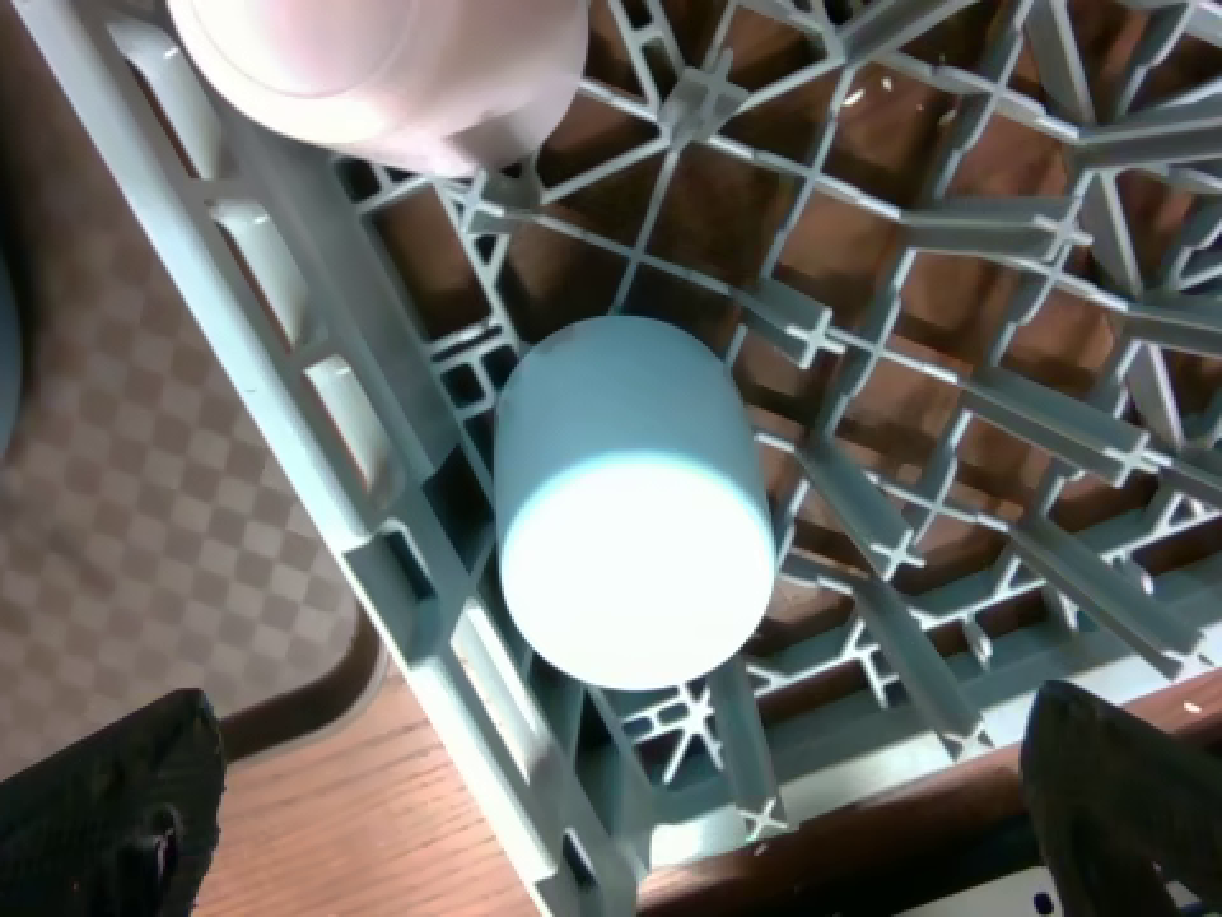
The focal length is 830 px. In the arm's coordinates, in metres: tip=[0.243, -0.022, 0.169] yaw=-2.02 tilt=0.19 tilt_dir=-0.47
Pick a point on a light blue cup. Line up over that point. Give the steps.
Light blue cup: at (632, 497)
Where the gripper would land: (603, 540)
Gap right in the image ≈ 0.006 m
Gap up in the image ≈ 0.009 m
Image right, in the arm's axes = (cos(yaw), sin(yaw)) = (cos(-2.02), sin(-2.02)) = (-0.434, -0.901)
Image up, in the arm's axes = (-sin(yaw), cos(yaw)) = (0.901, -0.434)
Move = gap right × image right + gap up × image up = 0.006 × (-0.434, -0.901) + 0.009 × (0.901, -0.434) = (0.006, -0.009) m
New position = tip + move = (0.243, -0.022) + (0.006, -0.009) = (0.249, -0.031) m
Distance to move = √(0.006² + (-0.009)²) = 0.011 m
Lined up before moving (within 0.02 m)? 0.011 < 0.02, so yes
